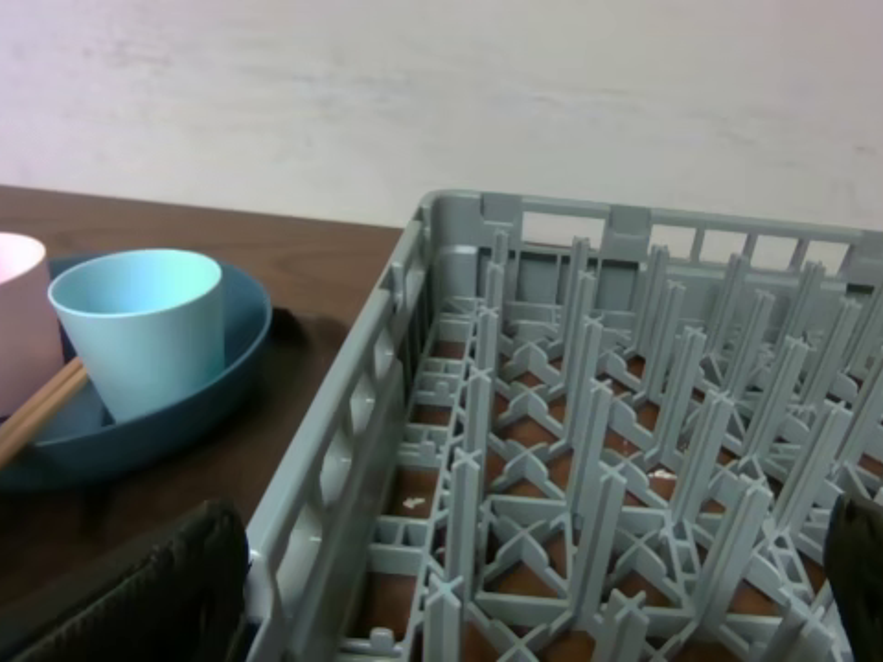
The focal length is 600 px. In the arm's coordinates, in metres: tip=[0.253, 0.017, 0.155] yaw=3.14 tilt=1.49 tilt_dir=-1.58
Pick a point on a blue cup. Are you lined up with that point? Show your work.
Blue cup: at (126, 319)
Where the gripper would land if lowered vertically: below the image
Error right in the image ≈ -0.178 m
Error up in the image ≈ 0.173 m
Image right, in the arm's axes = (cos(yaw), sin(yaw)) = (cos(3.14), sin(3.14)) = (-1.000, 0.002)
Image up, in the arm's axes = (-sin(yaw), cos(yaw)) = (-0.002, -1.000)
Move = error right × image right + error up × image up = -0.178 × (-1.000, 0.002) + 0.173 × (-0.002, -1.000) = (0.178, -0.173) m
Goal = tip + move = (0.253, 0.017) + (0.178, -0.173) = (0.431, -0.156) m
Distance to move = √(0.178² + (-0.173)²) = 0.248 m
Lined up (within 0.02 m)? 0.248 ≥ 0.02, so no
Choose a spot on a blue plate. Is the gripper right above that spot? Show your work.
Blue plate: at (83, 449)
Where the gripper would land if lowered vertically: below the image
Error right in the image ≈ -0.190 m
Error up in the image ≈ 0.138 m
Image right, in the arm's axes = (cos(yaw), sin(yaw)) = (cos(3.14), sin(3.14)) = (-1.000, 0.002)
Image up, in the arm's axes = (-sin(yaw), cos(yaw)) = (-0.002, -1.000)
Move = error right × image right + error up × image up = -0.190 × (-1.000, 0.002) + 0.138 × (-0.002, -1.000) = (0.190, -0.138) m
Goal = tip + move = (0.253, 0.017) + (0.190, -0.138) = (0.443, -0.121) m
Distance to move = √(0.190² + (-0.138)²) = 0.235 m
Lined up (within 0.02 m)? 0.235 ≥ 0.02, so no
